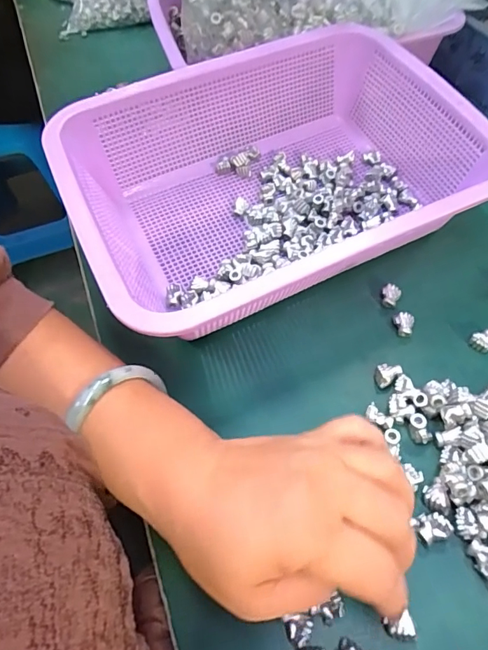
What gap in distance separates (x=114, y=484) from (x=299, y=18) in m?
0.408

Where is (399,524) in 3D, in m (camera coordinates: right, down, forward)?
(0.069, 0.087, 0.201)

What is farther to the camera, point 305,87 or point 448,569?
point 305,87

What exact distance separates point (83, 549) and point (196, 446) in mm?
66

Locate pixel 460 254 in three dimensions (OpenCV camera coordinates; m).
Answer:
(0.177, -0.058, 0.357)

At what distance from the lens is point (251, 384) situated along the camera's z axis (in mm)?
320

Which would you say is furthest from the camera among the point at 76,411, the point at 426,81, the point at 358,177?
the point at 358,177

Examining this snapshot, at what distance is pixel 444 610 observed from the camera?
23.5 centimetres

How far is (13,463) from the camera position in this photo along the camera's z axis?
0.568 feet

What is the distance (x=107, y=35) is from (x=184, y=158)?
371mm

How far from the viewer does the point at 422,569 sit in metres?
0.246

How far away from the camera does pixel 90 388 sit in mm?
244

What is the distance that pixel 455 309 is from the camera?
33.6 centimetres

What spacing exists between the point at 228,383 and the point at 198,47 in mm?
340

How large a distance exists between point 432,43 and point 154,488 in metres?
0.481

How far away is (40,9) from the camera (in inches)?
27.35

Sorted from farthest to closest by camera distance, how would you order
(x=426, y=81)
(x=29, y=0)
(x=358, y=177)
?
1. (x=29, y=0)
2. (x=358, y=177)
3. (x=426, y=81)

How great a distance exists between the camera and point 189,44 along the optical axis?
0.442 metres

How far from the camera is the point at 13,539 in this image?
0.158 m

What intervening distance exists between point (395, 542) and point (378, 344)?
6.03 inches

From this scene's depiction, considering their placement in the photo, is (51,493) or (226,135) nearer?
(51,493)

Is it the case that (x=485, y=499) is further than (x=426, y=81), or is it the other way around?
(x=426, y=81)

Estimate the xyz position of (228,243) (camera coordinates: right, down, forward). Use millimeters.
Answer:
(-12, -69, 374)
